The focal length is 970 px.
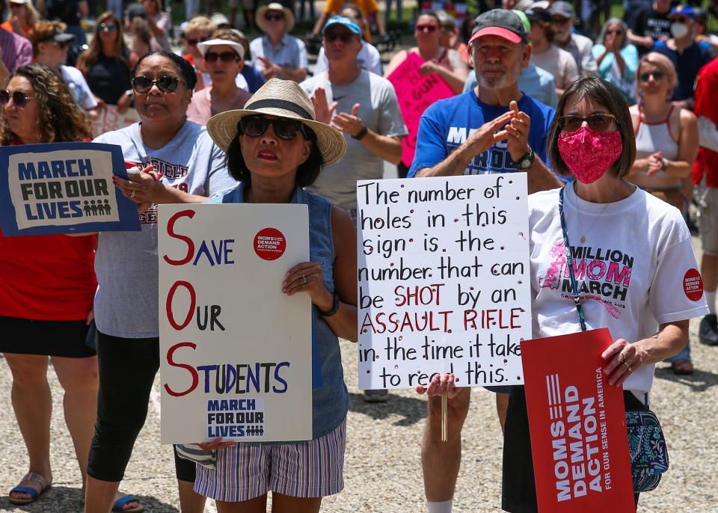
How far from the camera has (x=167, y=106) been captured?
3.68m

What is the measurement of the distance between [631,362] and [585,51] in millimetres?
7651

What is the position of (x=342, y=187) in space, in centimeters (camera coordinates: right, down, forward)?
(-10, -41, 577)

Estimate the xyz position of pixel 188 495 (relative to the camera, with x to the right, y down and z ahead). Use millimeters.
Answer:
(-661, 928, 3770)

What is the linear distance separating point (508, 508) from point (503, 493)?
0.05 m

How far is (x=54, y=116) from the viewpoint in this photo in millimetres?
4180

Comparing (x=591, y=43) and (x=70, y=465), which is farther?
(x=591, y=43)

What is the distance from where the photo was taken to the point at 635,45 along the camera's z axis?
12992mm

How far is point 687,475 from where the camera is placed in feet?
15.8

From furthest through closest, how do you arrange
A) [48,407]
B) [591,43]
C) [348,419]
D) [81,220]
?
1. [591,43]
2. [348,419]
3. [48,407]
4. [81,220]

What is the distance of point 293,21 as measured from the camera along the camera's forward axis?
10.0 m

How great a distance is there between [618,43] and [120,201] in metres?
8.51

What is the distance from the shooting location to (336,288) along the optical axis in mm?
3123

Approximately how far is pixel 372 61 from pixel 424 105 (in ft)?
4.09

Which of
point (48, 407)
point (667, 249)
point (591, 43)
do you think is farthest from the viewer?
point (591, 43)

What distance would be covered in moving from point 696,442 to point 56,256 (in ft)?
11.3

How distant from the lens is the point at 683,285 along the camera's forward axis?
2.88 m

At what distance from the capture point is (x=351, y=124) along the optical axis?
5.17 m

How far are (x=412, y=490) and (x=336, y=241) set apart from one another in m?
1.91

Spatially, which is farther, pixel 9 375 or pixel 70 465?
pixel 9 375

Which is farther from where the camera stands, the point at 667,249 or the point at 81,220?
the point at 81,220

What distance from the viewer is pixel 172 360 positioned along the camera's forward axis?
2.86 m

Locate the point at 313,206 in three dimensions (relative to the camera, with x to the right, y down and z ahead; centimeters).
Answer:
(-14, -16, 309)
